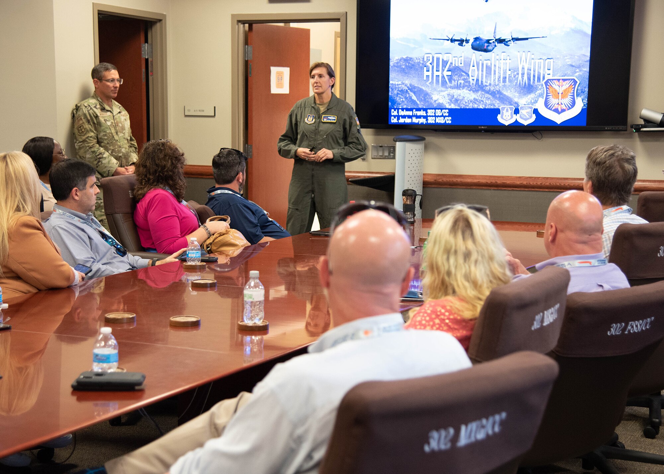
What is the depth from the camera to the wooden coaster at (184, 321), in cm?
208.4
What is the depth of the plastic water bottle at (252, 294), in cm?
216.6
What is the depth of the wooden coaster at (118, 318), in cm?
210.7
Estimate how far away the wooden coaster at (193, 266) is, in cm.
310.7
